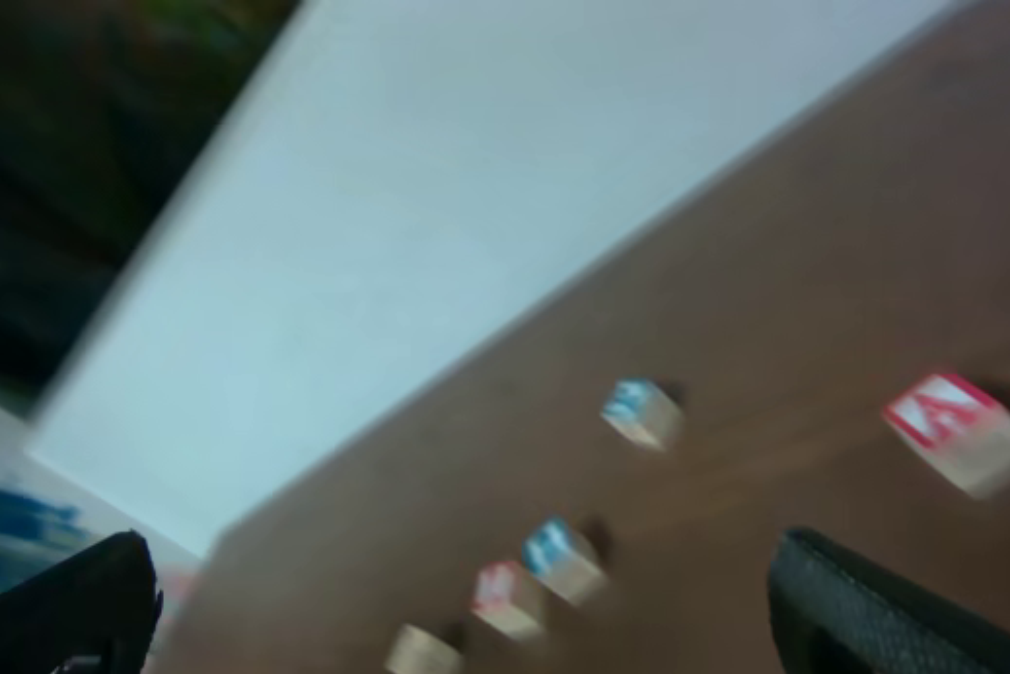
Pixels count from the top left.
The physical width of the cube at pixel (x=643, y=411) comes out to 0.047 meters.
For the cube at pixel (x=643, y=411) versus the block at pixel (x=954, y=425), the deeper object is the cube.
